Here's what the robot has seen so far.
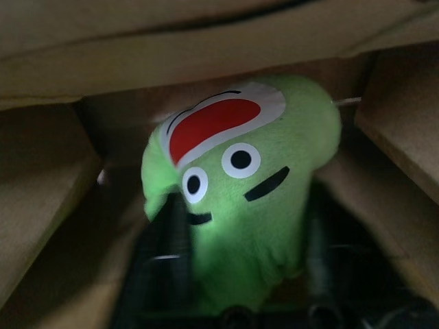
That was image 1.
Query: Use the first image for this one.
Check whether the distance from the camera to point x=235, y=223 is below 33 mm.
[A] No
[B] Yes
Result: A
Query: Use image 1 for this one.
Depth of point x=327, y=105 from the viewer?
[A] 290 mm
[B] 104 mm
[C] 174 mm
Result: B
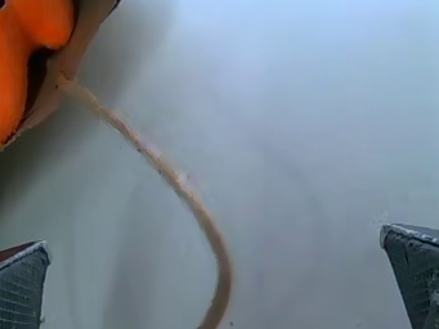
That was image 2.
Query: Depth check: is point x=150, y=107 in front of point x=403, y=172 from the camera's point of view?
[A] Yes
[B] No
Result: B
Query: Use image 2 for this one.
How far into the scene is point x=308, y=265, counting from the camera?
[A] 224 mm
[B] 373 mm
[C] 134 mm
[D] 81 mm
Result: C
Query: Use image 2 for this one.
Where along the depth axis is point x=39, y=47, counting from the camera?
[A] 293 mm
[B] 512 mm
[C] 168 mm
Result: C
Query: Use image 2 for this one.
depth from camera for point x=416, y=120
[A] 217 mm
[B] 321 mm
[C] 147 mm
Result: C
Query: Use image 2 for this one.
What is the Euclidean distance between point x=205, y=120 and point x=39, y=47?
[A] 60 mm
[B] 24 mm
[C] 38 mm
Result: A
